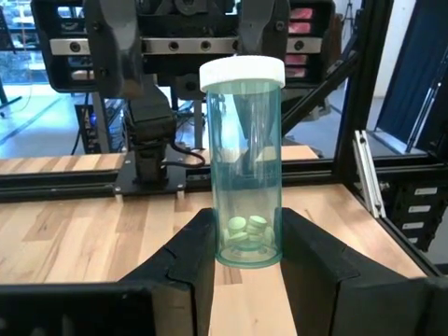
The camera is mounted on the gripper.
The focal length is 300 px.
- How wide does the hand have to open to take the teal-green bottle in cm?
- 2.3 cm
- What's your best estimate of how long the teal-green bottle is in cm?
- 6.5 cm
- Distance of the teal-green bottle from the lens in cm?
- 9.4 cm
